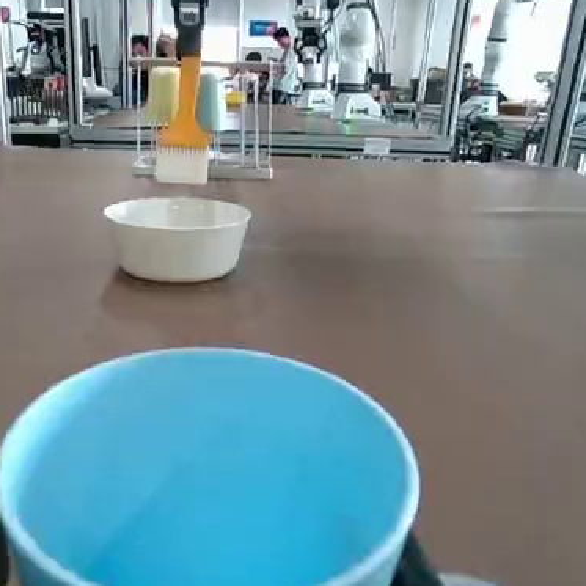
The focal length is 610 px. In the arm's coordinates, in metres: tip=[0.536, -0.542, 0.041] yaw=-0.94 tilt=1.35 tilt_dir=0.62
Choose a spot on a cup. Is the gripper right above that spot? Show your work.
Cup: pixel (208, 511)
Where the gripper would land: (190, 511)
Error right in the image ≈ 0.004 m
Error up in the image ≈ 0.001 m
Image right, in the arm's axes = (cos(yaw), sin(yaw)) = (cos(-0.94), sin(-0.94)) = (0.590, -0.808)
Image up, in the arm's axes = (-sin(yaw), cos(yaw)) = (0.808, 0.590)
Move = error right · image right + error up · image up = 0.004 · (0.590, -0.808) + 0.001 · (0.808, 0.590) = (0.003, -0.003) m
Target = tip + move = (0.536, -0.542) + (0.003, -0.003) = (0.539, -0.545) m
Length of the move = √(0.003² + (-0.003)²) = 0.004 m
Lined up (within 0.02 m)? 0.004 < 0.02, so yes
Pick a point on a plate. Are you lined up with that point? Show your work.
Plate: pixel (176, 236)
Where the gripper would land: (190, 511)
Error right in the image ≈ -0.030 m
Error up in the image ≈ 0.308 m
Image right, in the arm's axes = (cos(yaw), sin(yaw)) = (cos(-0.94), sin(-0.94)) = (0.590, -0.808)
Image up, in the arm's axes = (-sin(yaw), cos(yaw)) = (0.808, 0.590)
Move = error right · image right + error up · image up = -0.030 · (0.590, -0.808) + 0.308 · (0.808, 0.590) = (0.231, 0.206) m
Target = tip + move = (0.536, -0.542) + (0.231, 0.206) = (0.767, -0.336) m
Length of the move = √(0.231² + 0.206²) = 0.310 m
Lined up (within 0.02 m)? 0.310 ≥ 0.02, so no
